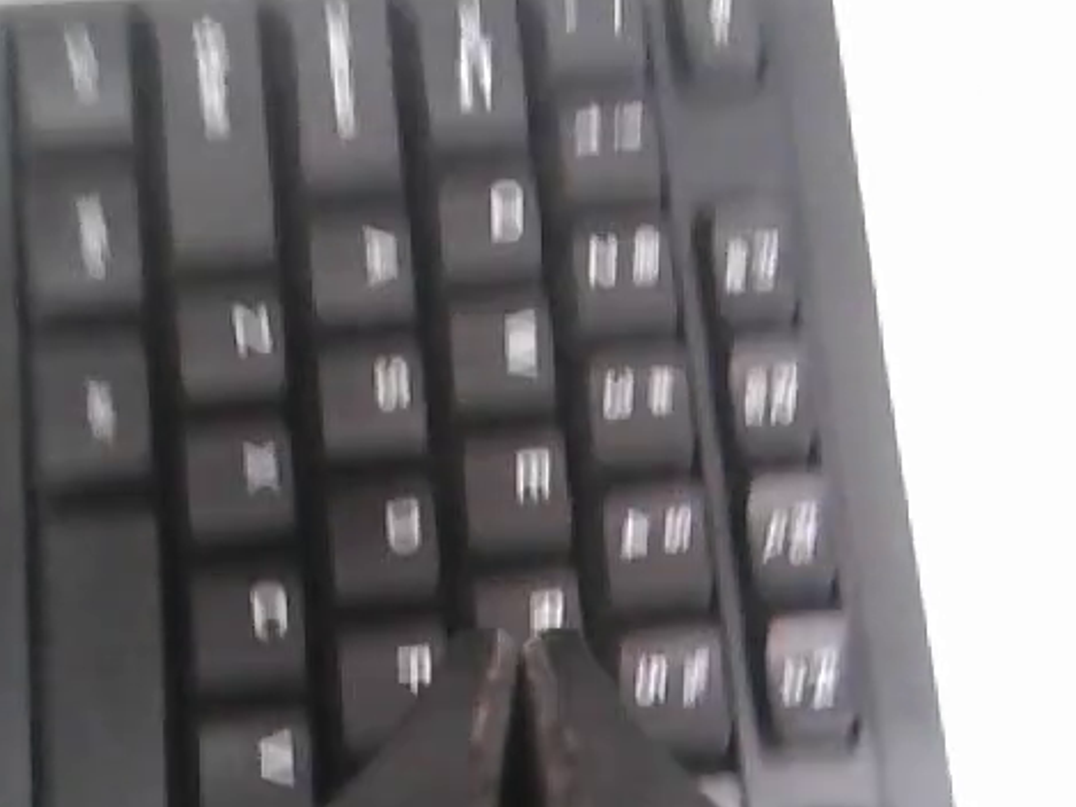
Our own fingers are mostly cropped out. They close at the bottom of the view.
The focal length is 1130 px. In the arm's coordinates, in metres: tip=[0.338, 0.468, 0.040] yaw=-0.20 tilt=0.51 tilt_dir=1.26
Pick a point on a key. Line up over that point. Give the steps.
Key: pixel (216, 143)
Spot straight below the gripper: (495, 741)
Offset right in the picture ~ -0.041 m
Offset up in the picture ~ 0.082 m
Picture right, in the arm's axes = (cos(yaw), sin(yaw)) = (cos(-0.20), sin(-0.20)) = (0.980, -0.199)
Picture up, in the arm's axes = (-sin(yaw), cos(yaw)) = (0.199, 0.980)
Move = offset right * picture right + offset up * picture up = -0.041 * (0.980, -0.199) + 0.082 * (0.199, 0.980) = (-0.024, 0.089) m
New position = tip + move = (0.338, 0.468) + (-0.024, 0.089) = (0.314, 0.557) m
Length of the move = sqrt((-0.024)**2 + 0.089**2) = 0.092 m
Lined up already (within 0.02 m)? 0.092 >= 0.02, so no
